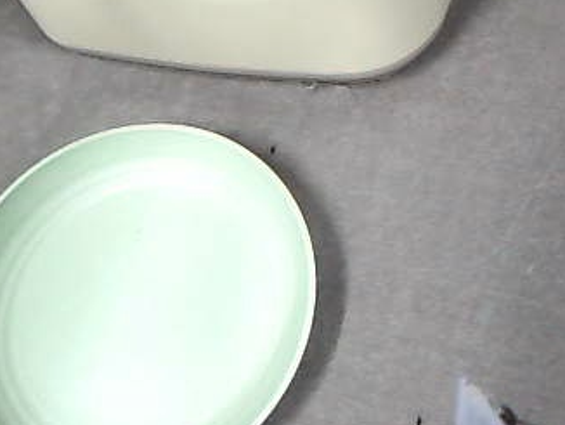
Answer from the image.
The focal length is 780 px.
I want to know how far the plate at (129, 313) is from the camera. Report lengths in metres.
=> About 0.401 m.
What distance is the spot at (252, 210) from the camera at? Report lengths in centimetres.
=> The camera is 41.3 cm from the spot at (252, 210).
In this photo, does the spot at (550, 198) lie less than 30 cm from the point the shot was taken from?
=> No.
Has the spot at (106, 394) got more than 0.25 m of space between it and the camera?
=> Yes.
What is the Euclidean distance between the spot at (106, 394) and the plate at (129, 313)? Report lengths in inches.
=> Roughly 1.7 in in a straight line.
